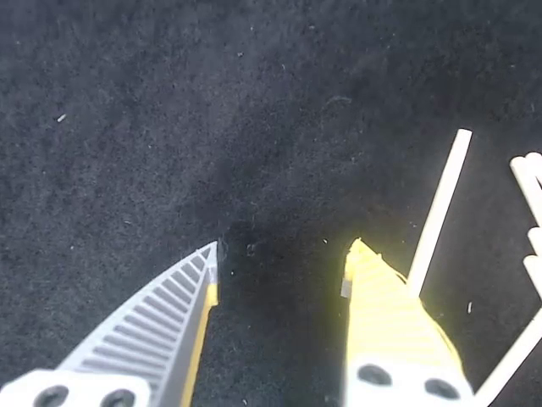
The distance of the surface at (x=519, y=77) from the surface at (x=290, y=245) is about 10.4 cm.
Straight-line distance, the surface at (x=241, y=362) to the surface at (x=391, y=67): 12.2 cm.
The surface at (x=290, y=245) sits 14.2 cm from the camera.
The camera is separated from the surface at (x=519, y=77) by 14.0 cm.
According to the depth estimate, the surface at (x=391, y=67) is 13.6 cm from the camera.
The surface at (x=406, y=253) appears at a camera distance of 14.6 cm.
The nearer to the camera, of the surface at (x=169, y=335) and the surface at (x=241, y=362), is the surface at (x=169, y=335).
